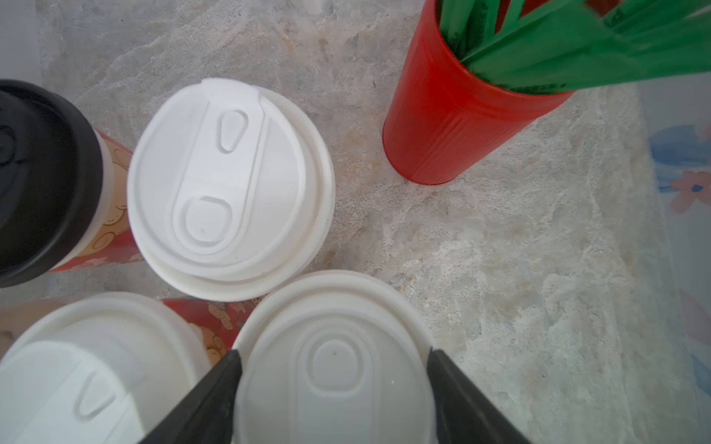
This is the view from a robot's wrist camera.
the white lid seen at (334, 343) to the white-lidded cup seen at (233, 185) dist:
67 mm
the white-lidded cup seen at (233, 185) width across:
85 mm
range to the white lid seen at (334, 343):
85 mm
